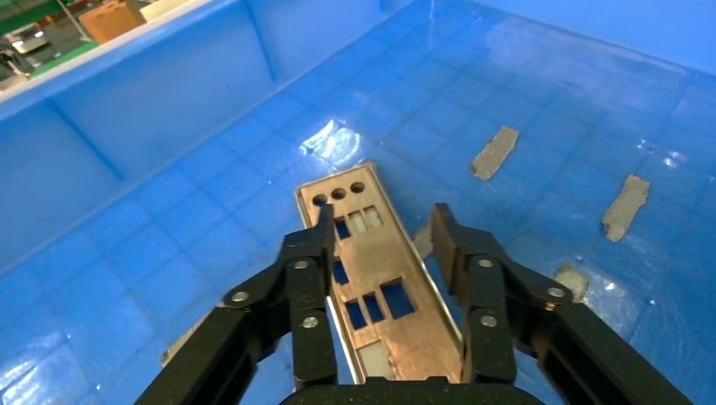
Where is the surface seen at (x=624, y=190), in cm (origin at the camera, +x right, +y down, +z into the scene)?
(13.6, -0.9, 18.6)

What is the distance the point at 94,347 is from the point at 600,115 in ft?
0.965

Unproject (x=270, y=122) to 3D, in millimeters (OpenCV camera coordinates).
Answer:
(-58, -56, 242)

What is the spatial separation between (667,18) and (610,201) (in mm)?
145

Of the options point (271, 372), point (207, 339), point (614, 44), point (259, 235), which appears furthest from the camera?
point (614, 44)

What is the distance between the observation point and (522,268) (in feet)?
0.384

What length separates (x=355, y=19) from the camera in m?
0.281

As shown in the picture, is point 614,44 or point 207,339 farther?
point 614,44

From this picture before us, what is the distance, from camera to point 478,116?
0.228m

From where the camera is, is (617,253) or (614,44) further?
(614,44)

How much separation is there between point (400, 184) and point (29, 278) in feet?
0.655

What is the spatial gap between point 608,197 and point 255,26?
8.72 inches

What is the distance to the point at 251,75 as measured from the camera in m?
0.239

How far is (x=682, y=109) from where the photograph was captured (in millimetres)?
215

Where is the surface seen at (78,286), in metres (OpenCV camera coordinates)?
(-0.140, 0.040, 0.182)

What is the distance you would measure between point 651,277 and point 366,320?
0.125m

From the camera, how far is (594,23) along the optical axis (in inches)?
10.21

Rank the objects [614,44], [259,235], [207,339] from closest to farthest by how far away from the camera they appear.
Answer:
[207,339] < [259,235] < [614,44]

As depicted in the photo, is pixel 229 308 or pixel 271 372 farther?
pixel 271 372

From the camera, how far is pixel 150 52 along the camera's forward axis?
0.190 meters

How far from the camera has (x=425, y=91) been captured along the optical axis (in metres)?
0.247

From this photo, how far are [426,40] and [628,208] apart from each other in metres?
0.184

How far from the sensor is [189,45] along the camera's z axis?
0.202 m
